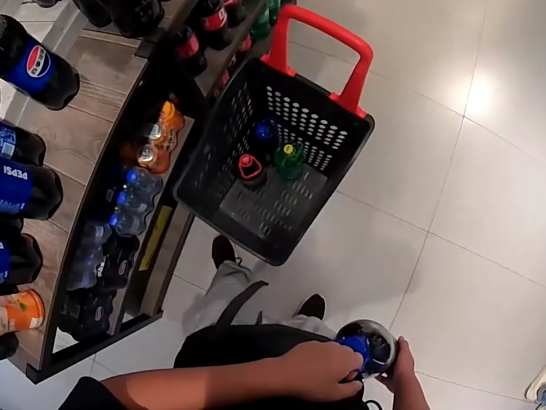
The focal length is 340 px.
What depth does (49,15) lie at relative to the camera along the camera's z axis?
552 millimetres

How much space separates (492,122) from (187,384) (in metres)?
1.702

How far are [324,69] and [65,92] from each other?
1250 mm

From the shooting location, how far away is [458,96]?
4.615 feet

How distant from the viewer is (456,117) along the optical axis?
4.585 ft

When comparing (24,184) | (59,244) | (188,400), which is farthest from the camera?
(59,244)

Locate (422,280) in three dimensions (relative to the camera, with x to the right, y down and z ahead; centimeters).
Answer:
(65.2, 32.6, 137.1)

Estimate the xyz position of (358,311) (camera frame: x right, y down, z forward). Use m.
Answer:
(0.356, 0.443, 1.346)

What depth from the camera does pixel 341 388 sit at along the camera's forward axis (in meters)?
0.363

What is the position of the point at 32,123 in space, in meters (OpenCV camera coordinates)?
(-0.542, -0.187, 0.613)

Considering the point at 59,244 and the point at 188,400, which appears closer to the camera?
the point at 188,400

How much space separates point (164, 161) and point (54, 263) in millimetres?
445

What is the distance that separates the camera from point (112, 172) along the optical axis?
2.684 feet

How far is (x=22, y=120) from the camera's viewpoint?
598 millimetres

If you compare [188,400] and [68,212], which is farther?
[68,212]

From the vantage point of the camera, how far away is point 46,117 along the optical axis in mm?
623

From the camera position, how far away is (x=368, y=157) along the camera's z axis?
139.2 centimetres

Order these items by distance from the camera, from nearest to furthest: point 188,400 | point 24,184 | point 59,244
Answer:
point 188,400
point 24,184
point 59,244

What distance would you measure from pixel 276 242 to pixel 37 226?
0.883 m

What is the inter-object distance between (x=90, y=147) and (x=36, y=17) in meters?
0.368

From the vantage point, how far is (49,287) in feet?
1.881

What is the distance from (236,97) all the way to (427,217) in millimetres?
950

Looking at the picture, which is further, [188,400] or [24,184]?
[24,184]
